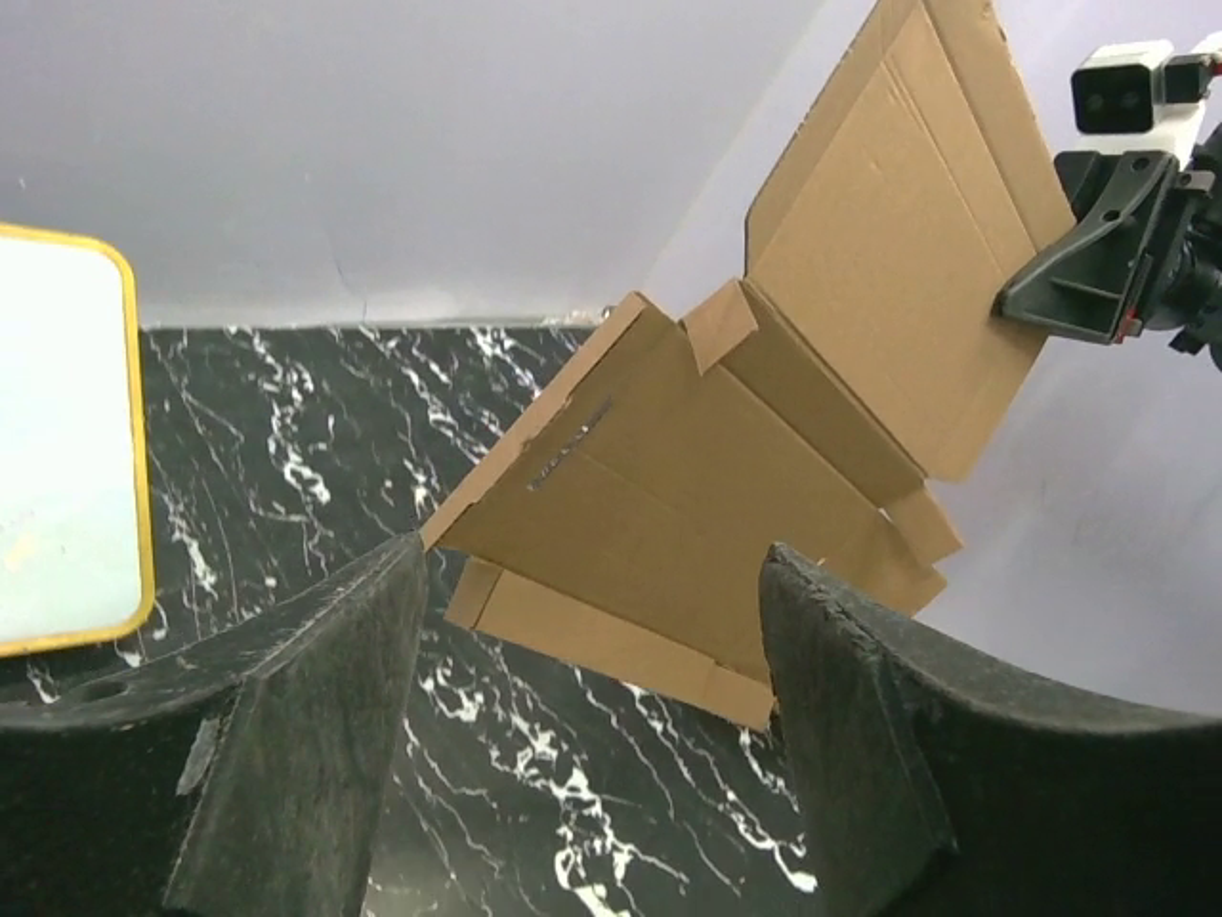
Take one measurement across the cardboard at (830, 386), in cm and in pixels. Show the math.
Actual size ~ 33.3 cm
Opposite edges: (588, 665), (1042, 144)
Size in pixels = sqrt((1042 - 588)**2 + (665 - 144)**2) = 691 px
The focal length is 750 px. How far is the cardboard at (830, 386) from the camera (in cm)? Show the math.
Distance = focal length * actual size / size in pixels = 750 * 33.3 / 691 = 36.1 cm
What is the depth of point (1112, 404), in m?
0.72
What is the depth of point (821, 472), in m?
0.37
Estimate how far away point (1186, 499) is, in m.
0.69
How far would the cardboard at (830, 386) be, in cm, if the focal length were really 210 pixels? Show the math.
Distance = focal length * actual size / size in pixels = 210 * 33.3 / 691 = 10.1 cm
